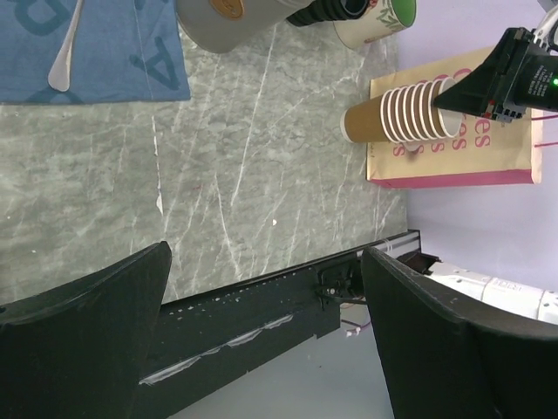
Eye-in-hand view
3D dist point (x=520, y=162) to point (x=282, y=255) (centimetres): 38.0
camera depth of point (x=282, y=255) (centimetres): 52.1
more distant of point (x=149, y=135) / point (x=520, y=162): point (x=520, y=162)
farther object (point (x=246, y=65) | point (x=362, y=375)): point (x=362, y=375)
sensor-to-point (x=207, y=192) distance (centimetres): 43.2
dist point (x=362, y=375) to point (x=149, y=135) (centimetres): 58.8
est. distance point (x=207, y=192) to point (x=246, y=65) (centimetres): 18.8
